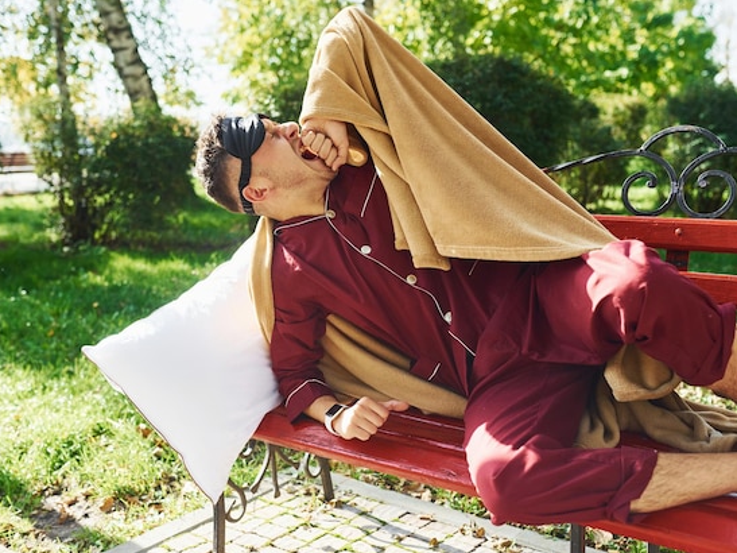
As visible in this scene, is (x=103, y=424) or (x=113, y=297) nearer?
(x=103, y=424)

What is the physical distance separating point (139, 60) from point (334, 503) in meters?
8.91

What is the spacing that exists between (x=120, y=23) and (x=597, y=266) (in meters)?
9.89

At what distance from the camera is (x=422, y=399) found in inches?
105

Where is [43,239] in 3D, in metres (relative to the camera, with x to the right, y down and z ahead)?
(-4.08, -0.47, 10.08)

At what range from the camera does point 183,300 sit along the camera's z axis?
300cm

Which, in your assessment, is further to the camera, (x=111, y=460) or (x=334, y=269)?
(x=111, y=460)

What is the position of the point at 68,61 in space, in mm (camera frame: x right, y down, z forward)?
(-6164, -4412, 16435)

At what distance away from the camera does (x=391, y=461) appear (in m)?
2.29

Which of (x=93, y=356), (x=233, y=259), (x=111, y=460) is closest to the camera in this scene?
(x=93, y=356)

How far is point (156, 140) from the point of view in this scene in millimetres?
8949

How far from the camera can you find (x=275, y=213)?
2761 mm

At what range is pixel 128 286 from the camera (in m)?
7.23

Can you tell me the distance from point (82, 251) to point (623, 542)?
760cm

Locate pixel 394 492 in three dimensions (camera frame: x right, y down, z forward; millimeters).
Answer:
(113, 950, 3479)

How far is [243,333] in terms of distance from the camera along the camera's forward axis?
292cm

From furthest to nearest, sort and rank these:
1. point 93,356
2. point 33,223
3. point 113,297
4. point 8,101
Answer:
point 8,101 → point 33,223 → point 113,297 → point 93,356

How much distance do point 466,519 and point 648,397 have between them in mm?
1368

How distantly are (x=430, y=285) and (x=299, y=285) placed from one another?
449 millimetres

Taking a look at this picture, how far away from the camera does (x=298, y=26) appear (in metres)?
12.7

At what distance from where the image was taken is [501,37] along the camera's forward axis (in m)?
12.5

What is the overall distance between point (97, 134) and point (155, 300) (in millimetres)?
3228

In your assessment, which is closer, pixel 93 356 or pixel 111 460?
pixel 93 356
